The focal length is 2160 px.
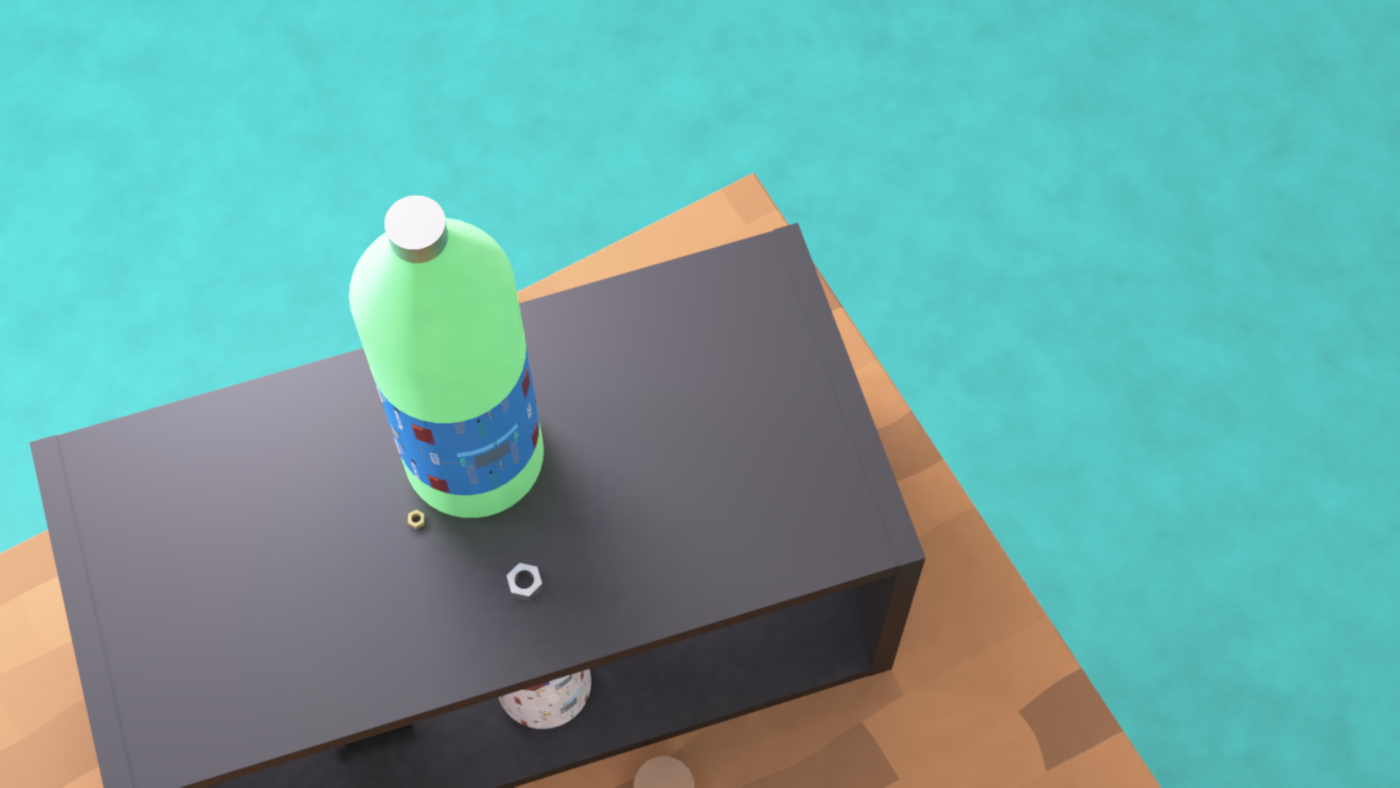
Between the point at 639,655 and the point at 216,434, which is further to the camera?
the point at 639,655

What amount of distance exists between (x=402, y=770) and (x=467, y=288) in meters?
0.524

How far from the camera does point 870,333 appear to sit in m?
2.434

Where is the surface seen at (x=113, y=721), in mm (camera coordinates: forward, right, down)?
(1293, -351, 196)

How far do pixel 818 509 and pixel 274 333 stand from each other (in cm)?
122.5

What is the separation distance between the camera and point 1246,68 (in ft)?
8.435

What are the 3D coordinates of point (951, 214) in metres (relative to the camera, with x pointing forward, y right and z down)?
(2.493, 0.290, -0.207)

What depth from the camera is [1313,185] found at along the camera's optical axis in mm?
2509

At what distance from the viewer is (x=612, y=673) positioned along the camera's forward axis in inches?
60.88

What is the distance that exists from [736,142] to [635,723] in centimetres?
113.3

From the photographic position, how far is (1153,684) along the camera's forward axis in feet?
7.465

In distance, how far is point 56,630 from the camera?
1.576 metres

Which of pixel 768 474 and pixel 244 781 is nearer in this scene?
pixel 768 474

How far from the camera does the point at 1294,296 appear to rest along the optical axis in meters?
2.453

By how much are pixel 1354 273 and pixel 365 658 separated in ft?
5.000

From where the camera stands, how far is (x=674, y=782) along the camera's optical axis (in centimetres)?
151.1

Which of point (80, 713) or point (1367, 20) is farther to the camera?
point (1367, 20)
